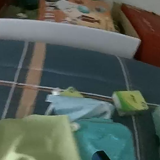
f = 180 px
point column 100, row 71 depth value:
40.3 cm
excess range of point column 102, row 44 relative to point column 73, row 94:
18.6 cm
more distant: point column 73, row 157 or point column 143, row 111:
Point column 143, row 111
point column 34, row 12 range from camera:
52.1 cm
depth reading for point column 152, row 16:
69.5 cm
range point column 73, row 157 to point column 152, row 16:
72.0 cm
